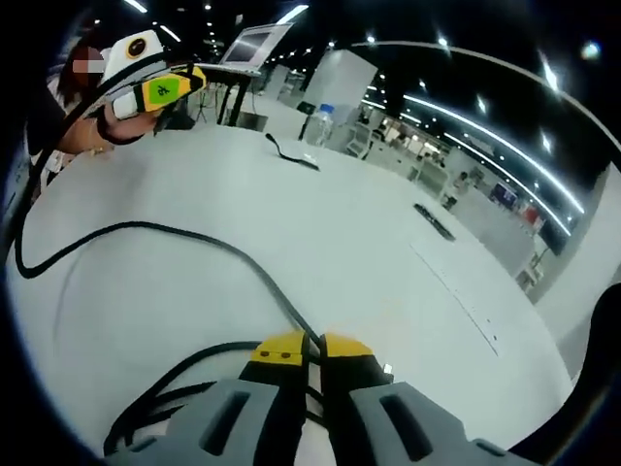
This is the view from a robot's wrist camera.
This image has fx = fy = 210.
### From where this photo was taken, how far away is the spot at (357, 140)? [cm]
306.0 centimeters

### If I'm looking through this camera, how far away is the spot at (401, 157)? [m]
2.498 meters

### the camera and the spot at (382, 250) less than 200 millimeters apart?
no

